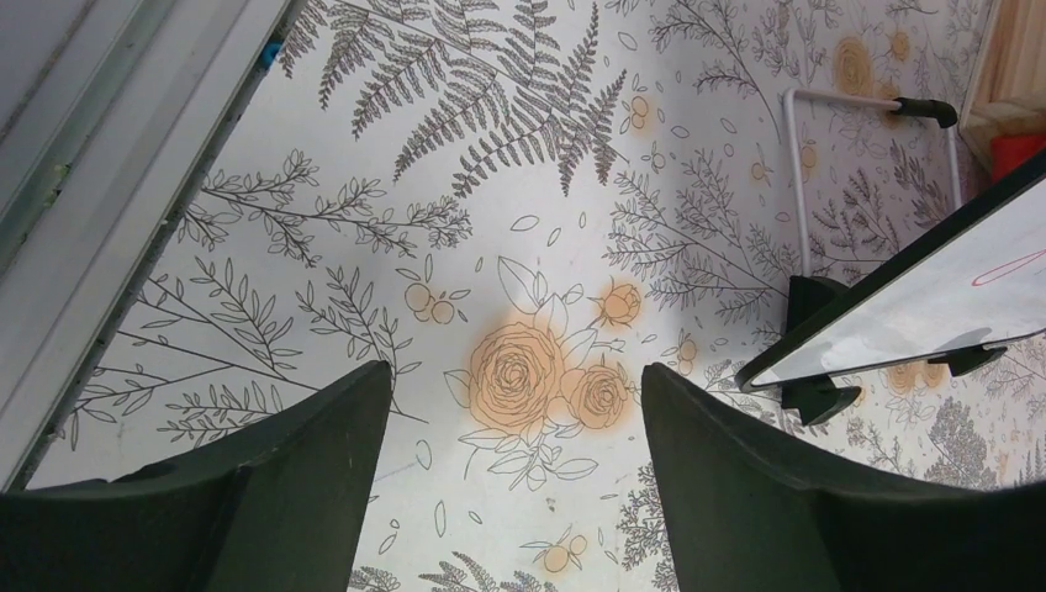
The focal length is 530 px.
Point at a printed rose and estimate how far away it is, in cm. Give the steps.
Position in the image: (517, 358)
Edge pixels: (499, 427), (528, 327)
Apparent size = √((528 − 499)² + (427 − 327)²) = 104 px
Real size ≈ 3.8 cm
Depth = focal length × real size / apparent size = 530 × 3.8 / 104 = 19.4 cm
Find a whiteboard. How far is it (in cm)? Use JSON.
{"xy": [960, 301], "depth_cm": 21.3}
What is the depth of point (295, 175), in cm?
15.9
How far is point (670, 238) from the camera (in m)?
0.233
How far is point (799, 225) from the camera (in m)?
0.276
